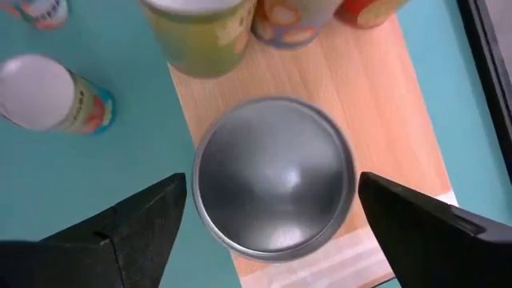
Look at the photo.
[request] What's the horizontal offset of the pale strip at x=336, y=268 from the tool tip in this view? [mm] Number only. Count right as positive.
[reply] 56
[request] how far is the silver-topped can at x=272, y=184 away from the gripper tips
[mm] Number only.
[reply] 15
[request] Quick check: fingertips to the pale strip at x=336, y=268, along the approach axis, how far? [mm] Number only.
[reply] 64
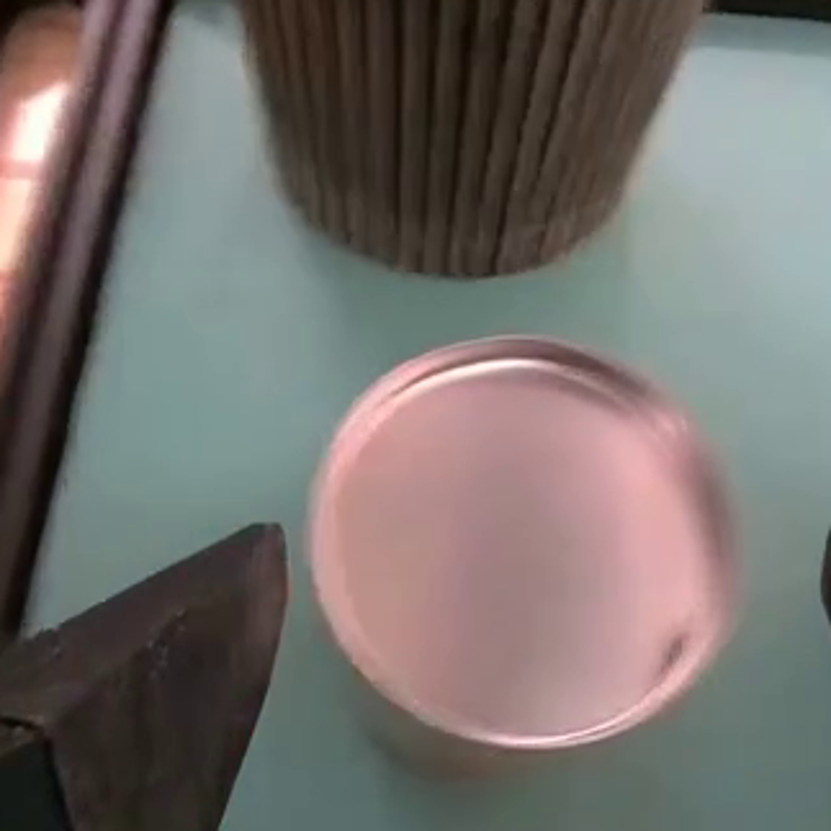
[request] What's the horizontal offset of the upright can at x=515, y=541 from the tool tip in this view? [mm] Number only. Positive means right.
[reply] -5
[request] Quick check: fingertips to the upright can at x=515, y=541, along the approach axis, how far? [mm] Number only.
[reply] 23
